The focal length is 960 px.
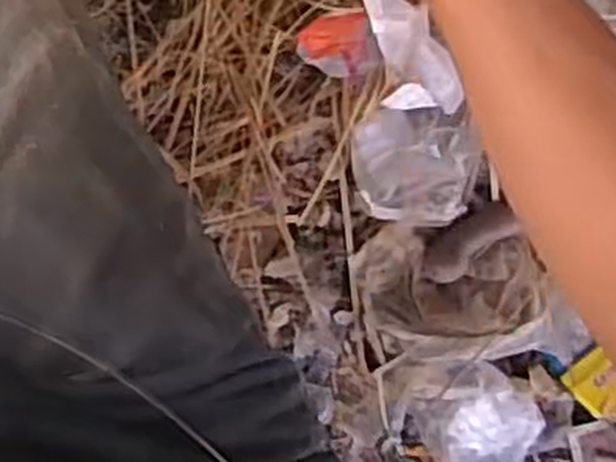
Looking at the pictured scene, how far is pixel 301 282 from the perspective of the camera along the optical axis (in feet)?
2.79

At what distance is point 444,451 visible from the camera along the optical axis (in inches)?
34.60

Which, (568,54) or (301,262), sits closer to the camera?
(568,54)

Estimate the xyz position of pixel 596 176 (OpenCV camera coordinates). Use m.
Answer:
(0.117, -0.023, 0.429)

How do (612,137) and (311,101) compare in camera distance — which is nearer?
(612,137)

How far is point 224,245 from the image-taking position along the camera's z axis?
0.83m

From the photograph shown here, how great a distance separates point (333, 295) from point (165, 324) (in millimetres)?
399

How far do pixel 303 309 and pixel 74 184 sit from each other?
0.41 metres

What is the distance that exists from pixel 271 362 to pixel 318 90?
38.4 centimetres

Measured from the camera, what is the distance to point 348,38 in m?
0.83

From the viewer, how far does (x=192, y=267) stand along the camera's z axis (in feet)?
1.63

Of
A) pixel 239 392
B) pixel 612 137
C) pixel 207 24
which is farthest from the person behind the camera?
pixel 207 24

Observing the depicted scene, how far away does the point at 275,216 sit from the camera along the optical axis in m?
0.84

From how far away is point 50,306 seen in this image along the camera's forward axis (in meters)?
0.47

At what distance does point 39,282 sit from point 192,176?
1.204ft

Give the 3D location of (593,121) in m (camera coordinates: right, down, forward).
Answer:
(0.115, -0.045, 0.425)

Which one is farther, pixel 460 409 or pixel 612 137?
pixel 460 409

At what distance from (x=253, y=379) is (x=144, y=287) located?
7.8 cm

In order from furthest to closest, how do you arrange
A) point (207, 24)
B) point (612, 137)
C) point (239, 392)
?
point (207, 24)
point (239, 392)
point (612, 137)

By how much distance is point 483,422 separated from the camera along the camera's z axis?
86.6cm

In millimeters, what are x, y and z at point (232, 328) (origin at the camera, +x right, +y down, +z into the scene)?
(-40, 50, 499)

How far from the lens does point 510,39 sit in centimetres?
43.4

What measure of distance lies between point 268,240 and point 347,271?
0.265 ft
